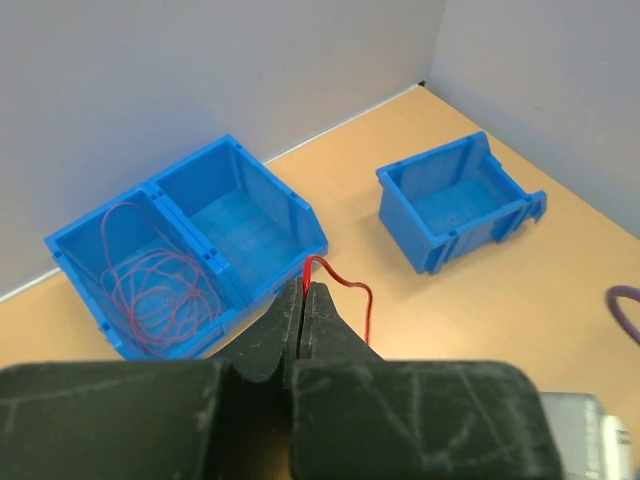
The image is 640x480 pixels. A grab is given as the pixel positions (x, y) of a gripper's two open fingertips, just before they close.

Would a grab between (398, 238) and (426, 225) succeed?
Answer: Yes

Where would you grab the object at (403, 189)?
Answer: [[486, 210], [525, 226]]

